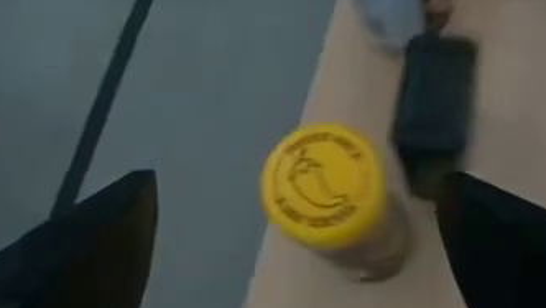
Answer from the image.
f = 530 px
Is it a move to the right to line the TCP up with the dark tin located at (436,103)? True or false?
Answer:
True.
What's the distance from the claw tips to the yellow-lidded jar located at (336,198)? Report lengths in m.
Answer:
0.093 metres.
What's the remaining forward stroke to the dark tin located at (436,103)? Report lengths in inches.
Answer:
4.6 inches.
